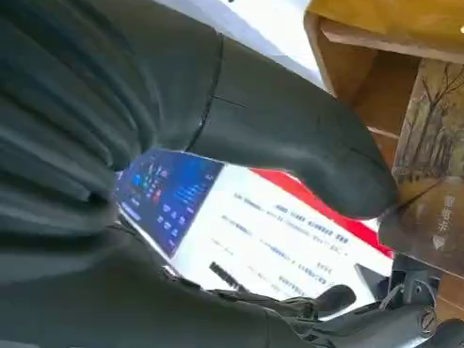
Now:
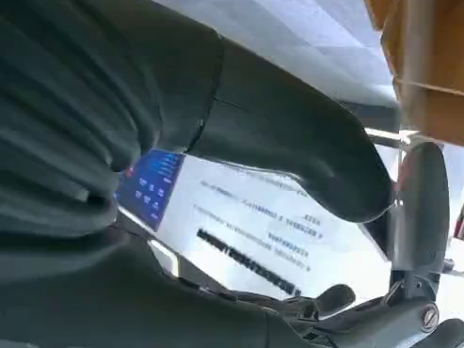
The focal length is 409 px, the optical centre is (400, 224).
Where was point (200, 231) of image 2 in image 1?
[212, 264]
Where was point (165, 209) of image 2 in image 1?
[183, 237]
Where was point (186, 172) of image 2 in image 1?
[209, 205]
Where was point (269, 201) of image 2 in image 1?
[285, 246]
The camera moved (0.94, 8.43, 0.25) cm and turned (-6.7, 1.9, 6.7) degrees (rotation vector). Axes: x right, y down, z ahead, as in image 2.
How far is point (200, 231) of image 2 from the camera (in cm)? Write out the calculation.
In image 1: (212, 264)
Lens distortion: small
With the camera's turn undone = (212, 264) rotated by (6.7, -1.9, -6.7) degrees = (200, 239)
Shift in y = 239 − 231 = 8 px, too small to triangulate
Depth ≈ 427.9 cm
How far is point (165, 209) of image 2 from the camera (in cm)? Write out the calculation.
In image 1: (183, 237)
Lens distortion: small
With the camera's turn undone = (183, 237) rotated by (6.7, -1.9, -6.7) degrees = (166, 216)
Shift in y = 216 − 209 = 7 px, too small to triangulate
Depth ≈ 453.4 cm
